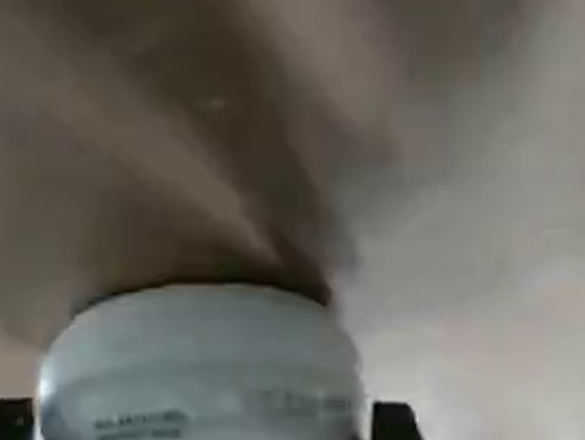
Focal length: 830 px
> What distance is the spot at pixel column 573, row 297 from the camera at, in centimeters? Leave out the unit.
17.5
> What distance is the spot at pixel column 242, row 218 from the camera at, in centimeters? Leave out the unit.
13.3
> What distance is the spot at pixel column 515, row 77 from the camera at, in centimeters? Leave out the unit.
10.6
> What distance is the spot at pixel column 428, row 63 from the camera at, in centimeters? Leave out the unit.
10.2
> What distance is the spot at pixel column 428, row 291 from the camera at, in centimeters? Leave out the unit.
16.5
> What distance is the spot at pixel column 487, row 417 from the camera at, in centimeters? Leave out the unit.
25.9
